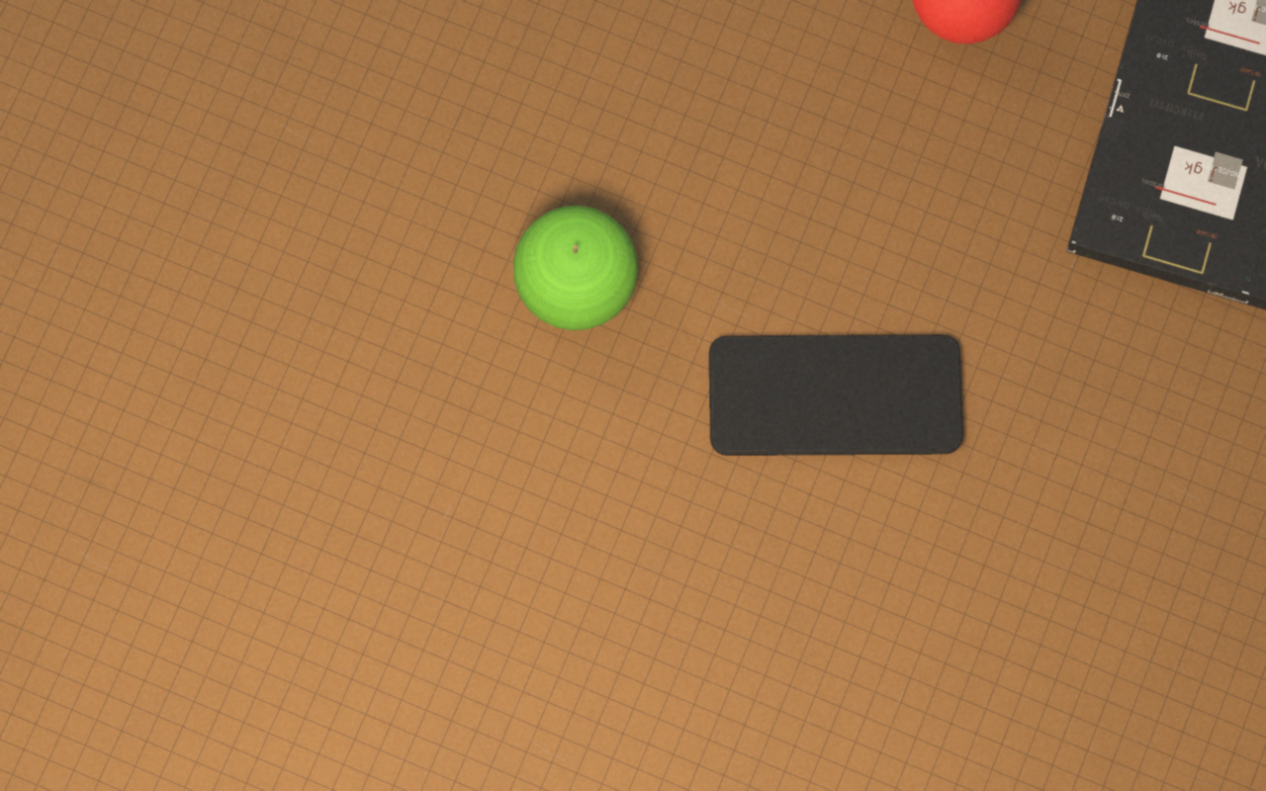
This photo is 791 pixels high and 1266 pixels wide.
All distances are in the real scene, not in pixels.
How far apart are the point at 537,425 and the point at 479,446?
1.54 inches

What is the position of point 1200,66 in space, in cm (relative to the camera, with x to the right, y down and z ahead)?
(36.5, -21.1, 203.6)

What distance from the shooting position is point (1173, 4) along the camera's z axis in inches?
80.54

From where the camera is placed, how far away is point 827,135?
2.042m

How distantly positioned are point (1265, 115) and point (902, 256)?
25.0cm

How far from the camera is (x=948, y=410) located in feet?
6.532

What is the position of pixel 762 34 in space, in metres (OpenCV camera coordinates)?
(0.084, -0.235, 2.058)

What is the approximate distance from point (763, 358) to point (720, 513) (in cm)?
10.2

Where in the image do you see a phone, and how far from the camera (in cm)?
[835,395], 199.2 cm

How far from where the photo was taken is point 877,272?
2021 millimetres

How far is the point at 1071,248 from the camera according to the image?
201.6 centimetres

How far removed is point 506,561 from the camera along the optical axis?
1.972 metres

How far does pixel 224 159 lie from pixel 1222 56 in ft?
2.118

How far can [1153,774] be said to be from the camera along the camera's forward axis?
1946mm

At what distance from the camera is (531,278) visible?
1.954 meters
